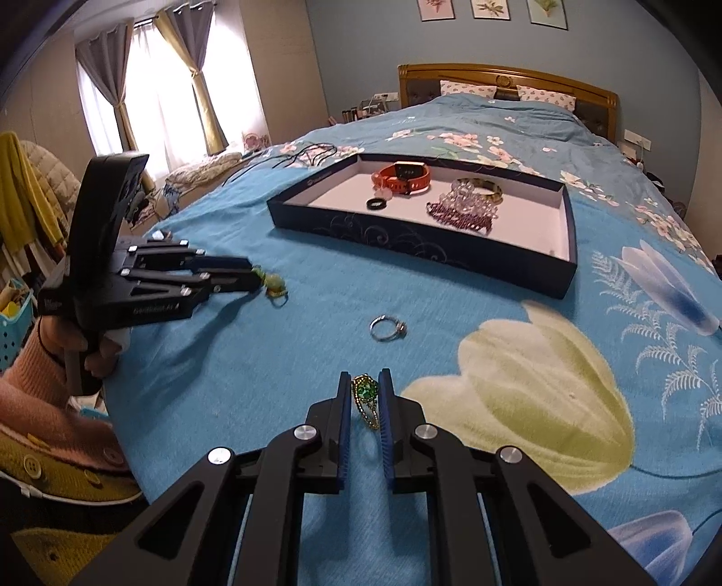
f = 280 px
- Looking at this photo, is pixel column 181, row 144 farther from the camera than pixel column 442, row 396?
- yes
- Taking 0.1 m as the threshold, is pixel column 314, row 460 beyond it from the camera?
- no
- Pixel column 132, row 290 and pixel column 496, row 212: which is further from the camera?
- pixel column 496, row 212
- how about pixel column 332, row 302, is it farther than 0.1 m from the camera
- yes
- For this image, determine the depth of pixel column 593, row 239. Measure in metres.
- 0.204 m
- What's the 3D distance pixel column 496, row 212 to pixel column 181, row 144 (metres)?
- 2.693 m
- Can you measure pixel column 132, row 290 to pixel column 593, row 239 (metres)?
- 0.392 m
